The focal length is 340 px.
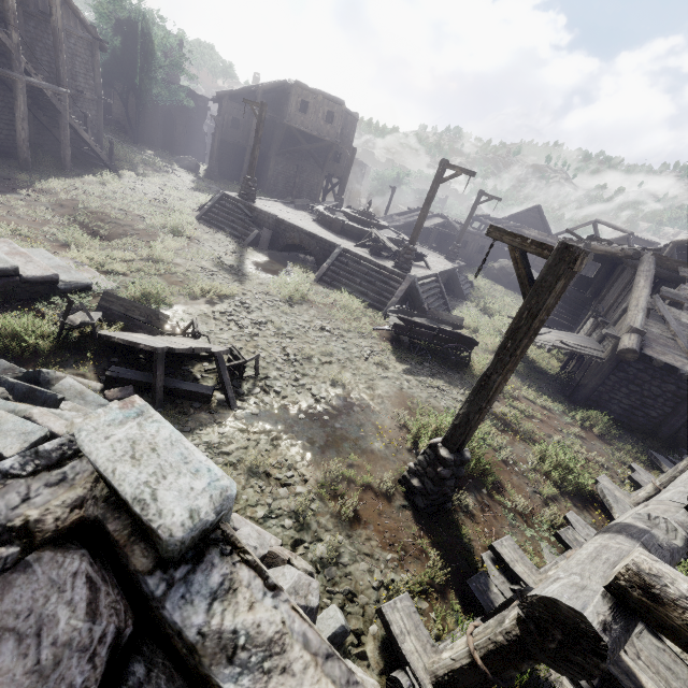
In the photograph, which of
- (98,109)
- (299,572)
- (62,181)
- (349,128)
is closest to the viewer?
(299,572)

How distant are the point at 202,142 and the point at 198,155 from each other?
1.54m

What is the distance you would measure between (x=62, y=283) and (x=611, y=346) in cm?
1681

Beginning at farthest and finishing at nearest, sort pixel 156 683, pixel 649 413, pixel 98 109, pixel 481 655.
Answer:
pixel 98 109, pixel 649 413, pixel 481 655, pixel 156 683

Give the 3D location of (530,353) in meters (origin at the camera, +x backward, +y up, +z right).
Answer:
(-15.67, -0.42, 8.50)

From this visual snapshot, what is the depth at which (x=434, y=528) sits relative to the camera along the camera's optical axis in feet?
19.1

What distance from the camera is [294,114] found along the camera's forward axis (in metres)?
29.0

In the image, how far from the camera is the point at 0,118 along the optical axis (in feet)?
54.3

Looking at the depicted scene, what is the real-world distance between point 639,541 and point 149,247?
1407 cm

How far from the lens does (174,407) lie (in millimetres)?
6398

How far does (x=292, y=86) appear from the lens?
28.0m

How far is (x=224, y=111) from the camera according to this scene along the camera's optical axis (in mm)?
31062

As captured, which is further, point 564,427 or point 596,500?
point 564,427

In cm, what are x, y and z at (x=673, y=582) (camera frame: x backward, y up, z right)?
(-239, -165, 229)

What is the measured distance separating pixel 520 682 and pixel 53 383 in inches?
290

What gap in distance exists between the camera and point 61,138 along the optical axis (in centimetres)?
1764

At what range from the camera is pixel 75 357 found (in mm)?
6578

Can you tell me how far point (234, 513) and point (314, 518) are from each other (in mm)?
1236

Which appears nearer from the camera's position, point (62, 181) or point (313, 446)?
point (313, 446)

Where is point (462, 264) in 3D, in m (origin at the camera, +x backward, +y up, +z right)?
(-23.94, 5.50, 8.27)

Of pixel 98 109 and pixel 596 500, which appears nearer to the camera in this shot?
pixel 596 500

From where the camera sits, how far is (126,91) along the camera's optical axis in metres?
30.3

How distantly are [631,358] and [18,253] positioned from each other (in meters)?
17.9
